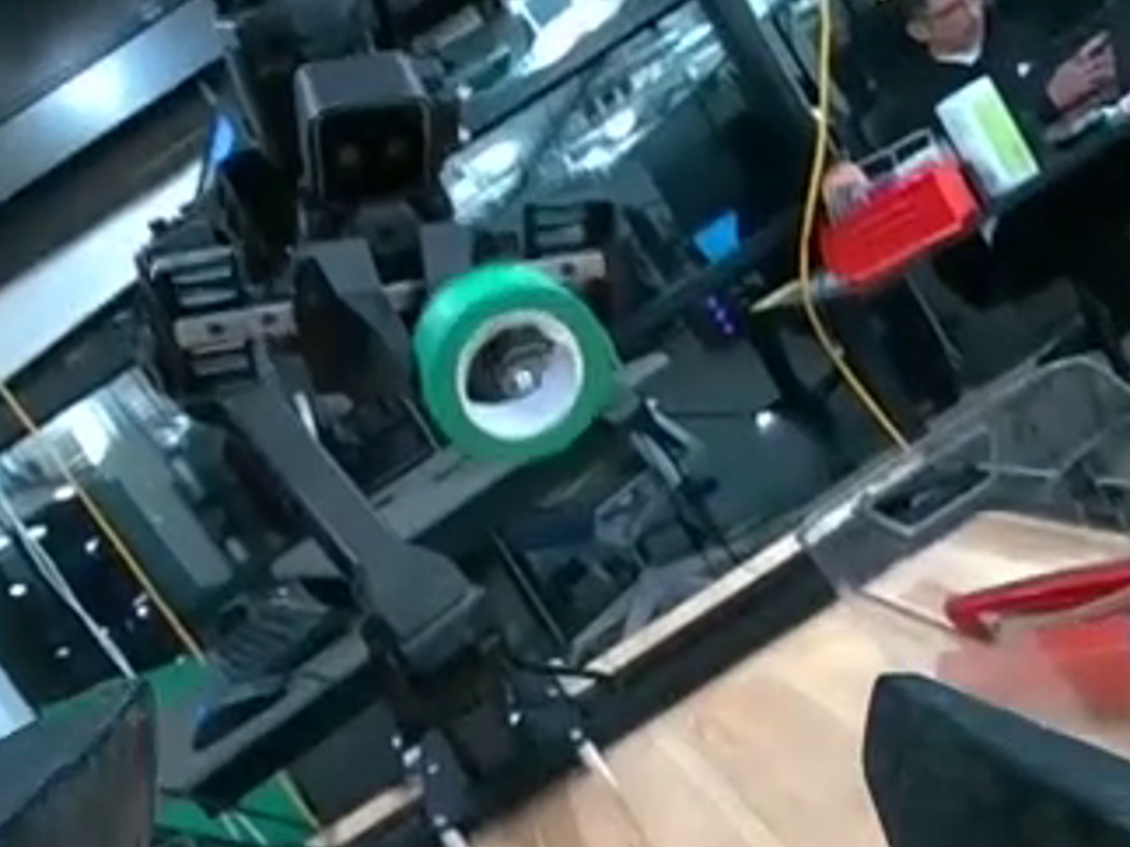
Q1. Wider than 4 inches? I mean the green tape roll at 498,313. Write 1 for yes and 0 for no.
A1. 0

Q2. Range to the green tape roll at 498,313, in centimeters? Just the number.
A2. 35.7

